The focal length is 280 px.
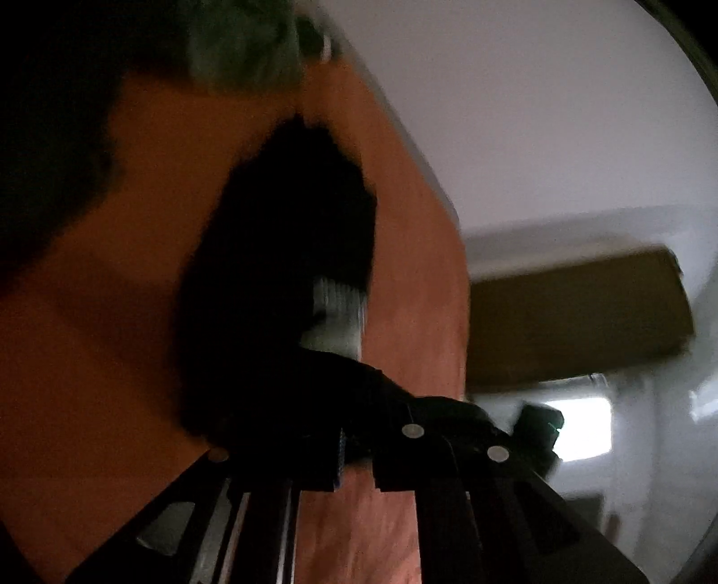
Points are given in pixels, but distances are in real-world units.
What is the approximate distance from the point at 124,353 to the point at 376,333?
38.1 centimetres

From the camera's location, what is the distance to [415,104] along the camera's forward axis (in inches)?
25.44

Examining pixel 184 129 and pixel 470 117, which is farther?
pixel 470 117

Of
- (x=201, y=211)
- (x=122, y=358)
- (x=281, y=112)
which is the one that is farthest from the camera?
(x=281, y=112)

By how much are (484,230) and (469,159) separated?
305 mm

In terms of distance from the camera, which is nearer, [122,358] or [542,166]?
[122,358]

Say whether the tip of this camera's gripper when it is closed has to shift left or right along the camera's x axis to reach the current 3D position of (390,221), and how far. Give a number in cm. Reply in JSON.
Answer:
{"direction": "right", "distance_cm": 7.0}

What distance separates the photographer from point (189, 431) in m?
0.20

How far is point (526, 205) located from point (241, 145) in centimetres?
91.9

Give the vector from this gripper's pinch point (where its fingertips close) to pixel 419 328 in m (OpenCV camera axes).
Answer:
(0.144, 0.021, 0.487)

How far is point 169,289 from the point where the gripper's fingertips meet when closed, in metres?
0.19

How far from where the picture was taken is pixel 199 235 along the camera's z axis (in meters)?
0.24

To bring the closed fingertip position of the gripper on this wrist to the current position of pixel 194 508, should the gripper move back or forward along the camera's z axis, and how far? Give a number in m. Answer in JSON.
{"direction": "back", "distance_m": 0.079}

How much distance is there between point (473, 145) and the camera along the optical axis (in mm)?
699

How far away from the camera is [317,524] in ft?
1.04

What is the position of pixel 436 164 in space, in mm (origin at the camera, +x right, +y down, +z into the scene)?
(258, -449, 789)

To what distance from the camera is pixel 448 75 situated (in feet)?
1.79

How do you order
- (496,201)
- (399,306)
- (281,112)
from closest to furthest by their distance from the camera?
(281,112) → (399,306) → (496,201)

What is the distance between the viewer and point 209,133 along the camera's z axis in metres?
0.24

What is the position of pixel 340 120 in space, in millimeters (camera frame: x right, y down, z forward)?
(-30, -343, 439)

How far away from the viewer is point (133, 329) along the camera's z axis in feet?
0.58

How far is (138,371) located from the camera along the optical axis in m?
0.17

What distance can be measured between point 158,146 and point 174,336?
190 mm

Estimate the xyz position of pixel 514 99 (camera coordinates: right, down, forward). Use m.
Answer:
(0.451, -0.582, 0.533)

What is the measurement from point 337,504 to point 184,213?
451 millimetres

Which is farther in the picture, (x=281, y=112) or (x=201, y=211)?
(x=281, y=112)

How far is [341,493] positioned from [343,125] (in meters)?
0.64
